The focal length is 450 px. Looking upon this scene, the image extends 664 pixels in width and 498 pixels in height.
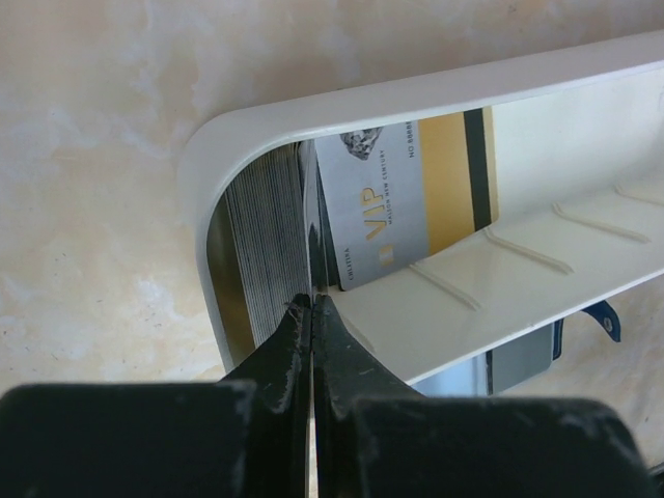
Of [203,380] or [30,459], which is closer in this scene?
[30,459]

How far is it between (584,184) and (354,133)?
0.177m

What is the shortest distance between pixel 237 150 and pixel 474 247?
17.3 centimetres

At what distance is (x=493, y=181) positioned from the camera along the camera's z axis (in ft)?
0.836

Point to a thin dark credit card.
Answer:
(311,228)

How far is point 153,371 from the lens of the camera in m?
0.212

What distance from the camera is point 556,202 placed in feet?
0.941

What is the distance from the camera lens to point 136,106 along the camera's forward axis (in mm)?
169

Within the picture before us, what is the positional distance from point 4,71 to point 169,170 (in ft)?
0.210

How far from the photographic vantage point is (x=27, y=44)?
14.8 centimetres

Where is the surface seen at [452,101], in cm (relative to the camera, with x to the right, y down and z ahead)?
(3.7, -4.5, 13.9)

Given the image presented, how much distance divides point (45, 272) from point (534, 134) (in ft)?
0.839

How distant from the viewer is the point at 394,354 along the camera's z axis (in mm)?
183

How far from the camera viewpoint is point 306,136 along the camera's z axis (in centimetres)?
11.8

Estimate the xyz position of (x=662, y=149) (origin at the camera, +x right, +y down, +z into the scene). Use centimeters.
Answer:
(22.6, -6.8, 31.2)

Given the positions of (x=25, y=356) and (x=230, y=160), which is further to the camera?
(x=25, y=356)

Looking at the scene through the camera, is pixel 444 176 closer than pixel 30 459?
No

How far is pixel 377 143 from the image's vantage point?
20.9 centimetres
